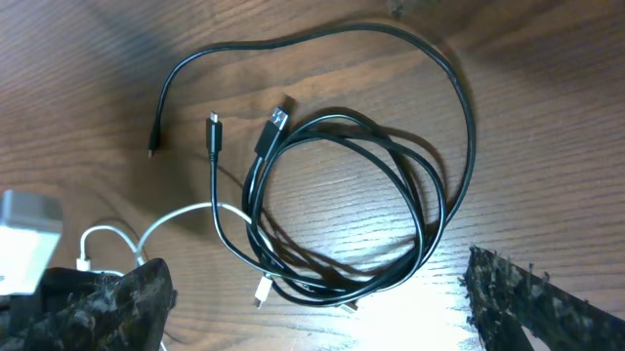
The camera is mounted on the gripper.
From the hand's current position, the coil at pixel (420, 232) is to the right.
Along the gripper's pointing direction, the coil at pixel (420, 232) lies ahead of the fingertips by 10 cm.
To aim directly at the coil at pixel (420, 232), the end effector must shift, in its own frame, down.
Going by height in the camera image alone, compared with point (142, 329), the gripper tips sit higher.
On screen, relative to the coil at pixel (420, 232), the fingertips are lower.
